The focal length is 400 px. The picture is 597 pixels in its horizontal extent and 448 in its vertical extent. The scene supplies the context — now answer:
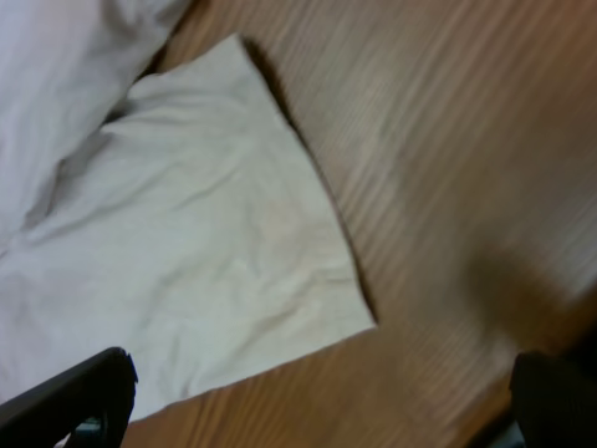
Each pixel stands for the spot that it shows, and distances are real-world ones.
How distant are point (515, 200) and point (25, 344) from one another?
516 millimetres

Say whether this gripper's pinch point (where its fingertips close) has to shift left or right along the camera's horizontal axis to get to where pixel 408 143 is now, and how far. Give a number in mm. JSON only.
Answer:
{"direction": "right", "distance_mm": 73}

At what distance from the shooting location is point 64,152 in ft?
1.258

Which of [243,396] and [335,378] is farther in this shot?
[243,396]

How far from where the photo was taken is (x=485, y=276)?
11.20 inches

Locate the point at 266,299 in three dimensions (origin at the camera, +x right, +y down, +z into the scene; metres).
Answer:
(-0.026, 0.064, 0.348)

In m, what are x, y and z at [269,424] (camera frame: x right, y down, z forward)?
(-0.027, 0.189, 0.381)

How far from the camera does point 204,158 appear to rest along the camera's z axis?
33.7 centimetres

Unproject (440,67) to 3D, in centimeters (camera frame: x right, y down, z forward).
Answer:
(9.5, -10.4, 26.2)

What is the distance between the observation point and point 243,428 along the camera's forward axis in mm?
393

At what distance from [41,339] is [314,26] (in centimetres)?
42.9

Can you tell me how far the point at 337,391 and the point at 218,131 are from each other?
24.1 cm

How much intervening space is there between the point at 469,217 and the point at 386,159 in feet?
0.235

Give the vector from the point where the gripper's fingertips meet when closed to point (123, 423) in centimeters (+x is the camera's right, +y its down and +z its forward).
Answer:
(-4.5, 1.1, -0.2)

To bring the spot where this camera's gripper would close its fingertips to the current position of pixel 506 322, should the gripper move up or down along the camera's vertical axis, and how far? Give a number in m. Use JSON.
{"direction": "down", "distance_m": 0.038}

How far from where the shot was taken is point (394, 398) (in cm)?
33.2

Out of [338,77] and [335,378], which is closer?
[338,77]

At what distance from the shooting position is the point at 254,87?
0.308m

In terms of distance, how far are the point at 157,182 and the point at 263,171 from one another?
0.101 m

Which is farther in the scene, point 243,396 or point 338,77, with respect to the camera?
point 243,396

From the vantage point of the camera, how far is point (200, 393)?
0.401 metres

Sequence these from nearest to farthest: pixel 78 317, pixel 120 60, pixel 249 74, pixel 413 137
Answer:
pixel 413 137
pixel 249 74
pixel 120 60
pixel 78 317

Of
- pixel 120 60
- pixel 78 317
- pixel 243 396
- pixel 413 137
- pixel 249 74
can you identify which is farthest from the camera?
pixel 78 317

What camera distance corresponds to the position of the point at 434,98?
26.8 centimetres

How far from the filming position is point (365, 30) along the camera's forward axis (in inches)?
10.74

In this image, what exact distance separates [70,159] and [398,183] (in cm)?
30.0

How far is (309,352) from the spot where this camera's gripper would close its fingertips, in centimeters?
25.9
